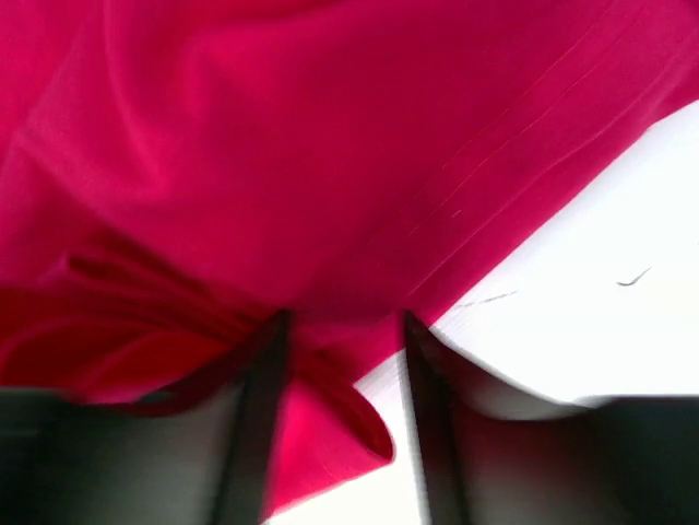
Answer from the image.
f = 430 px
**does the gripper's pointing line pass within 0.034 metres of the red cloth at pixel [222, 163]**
no

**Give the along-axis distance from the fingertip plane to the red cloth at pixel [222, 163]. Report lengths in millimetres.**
approx. 13 millimetres

